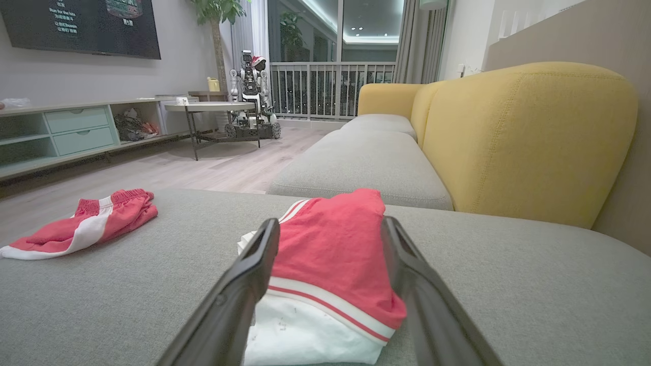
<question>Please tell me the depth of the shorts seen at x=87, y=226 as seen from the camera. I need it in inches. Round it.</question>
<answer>Somewhere near 14in.</answer>
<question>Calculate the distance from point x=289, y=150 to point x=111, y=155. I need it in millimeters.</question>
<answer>I get 1718mm.</answer>
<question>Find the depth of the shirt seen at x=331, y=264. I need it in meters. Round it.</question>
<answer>I'd estimate 0.25m.</answer>
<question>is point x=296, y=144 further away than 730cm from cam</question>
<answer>no</answer>
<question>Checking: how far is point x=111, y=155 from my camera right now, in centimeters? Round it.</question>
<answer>The depth is 237cm.</answer>
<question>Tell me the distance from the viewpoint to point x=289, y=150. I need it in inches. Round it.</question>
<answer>That's 106in.</answer>
